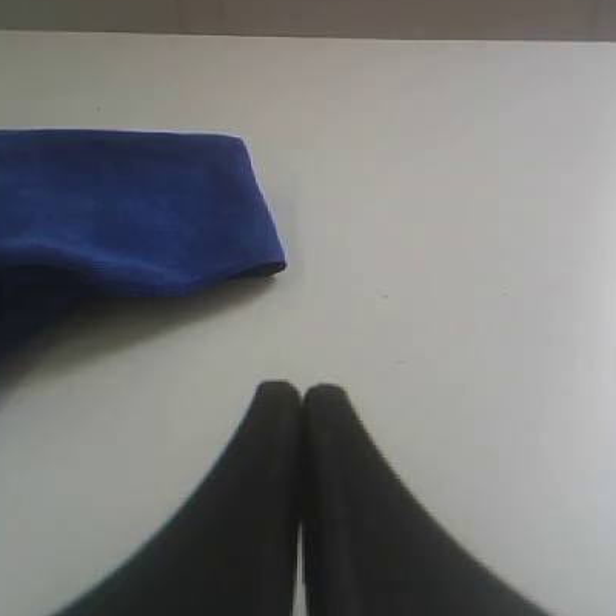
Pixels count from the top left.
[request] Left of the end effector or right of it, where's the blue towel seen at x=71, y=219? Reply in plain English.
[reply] Compared with the jaws, the blue towel seen at x=71, y=219 is off to the left.
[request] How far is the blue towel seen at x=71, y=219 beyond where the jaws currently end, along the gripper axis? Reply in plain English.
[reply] Moving straight along its axis, the tool tip reaches the level of the blue towel seen at x=71, y=219 after 0.257 metres.
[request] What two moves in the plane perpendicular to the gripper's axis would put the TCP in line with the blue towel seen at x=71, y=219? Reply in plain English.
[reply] Aligning the claw with the blue towel seen at x=71, y=219 in the tool frame takes 0.109 metres to the left and 0.049 metres down.
